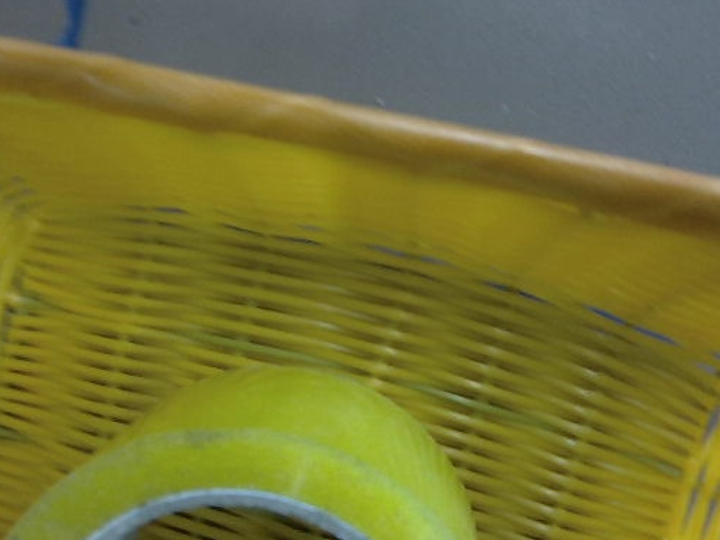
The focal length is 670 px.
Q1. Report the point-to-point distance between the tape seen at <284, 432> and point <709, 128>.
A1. 15.4 centimetres

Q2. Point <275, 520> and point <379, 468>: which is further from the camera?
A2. Point <275, 520>

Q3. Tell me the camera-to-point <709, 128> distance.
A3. 19.3 centimetres

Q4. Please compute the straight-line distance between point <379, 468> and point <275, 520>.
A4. 9.3 centimetres

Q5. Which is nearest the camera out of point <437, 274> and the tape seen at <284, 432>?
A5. The tape seen at <284, 432>

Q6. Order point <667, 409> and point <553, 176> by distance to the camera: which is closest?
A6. Point <553, 176>

